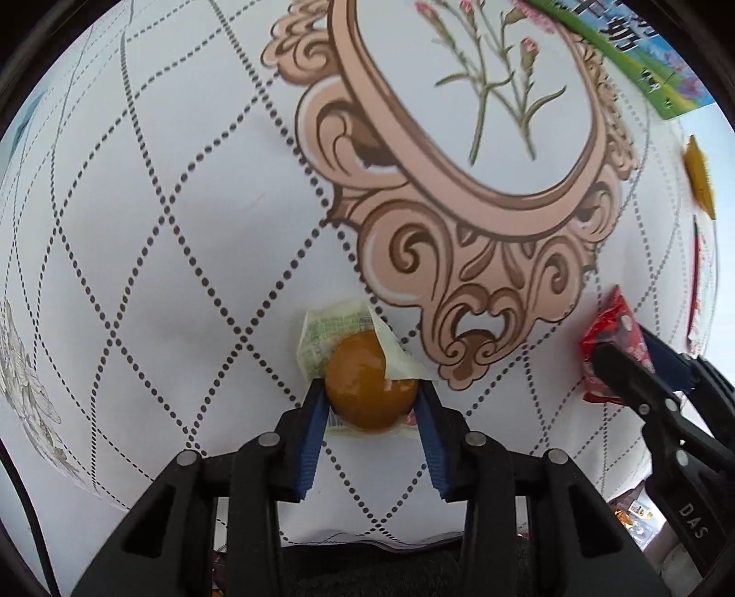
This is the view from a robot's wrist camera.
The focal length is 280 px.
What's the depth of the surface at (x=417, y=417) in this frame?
Roughly 9.7 centimeters.
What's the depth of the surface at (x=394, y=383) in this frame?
Roughly 9.1 centimeters.
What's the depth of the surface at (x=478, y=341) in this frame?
Roughly 11.0 centimeters.
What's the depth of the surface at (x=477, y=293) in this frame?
Roughly 10.3 centimeters.
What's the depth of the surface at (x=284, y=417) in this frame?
Roughly 8.5 centimeters.
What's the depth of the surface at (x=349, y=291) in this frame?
Roughly 10.0 centimeters.
